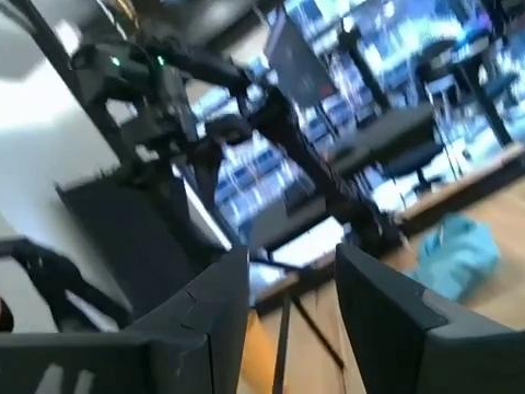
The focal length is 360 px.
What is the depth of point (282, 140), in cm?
67.4
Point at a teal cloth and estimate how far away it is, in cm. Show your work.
Position in the image: (458, 251)
Edges: (424, 239), (491, 274)
Span in pixels = sqrt((491 - 424)^2 + (274 - 239)^2) = 76 px
Real span: about 11.2 cm
Distance from the camera = focal length * real span / span in pixels = 360 * 11.2 / 76 = 53.1 cm
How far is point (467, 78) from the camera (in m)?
2.659
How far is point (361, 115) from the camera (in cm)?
153.4
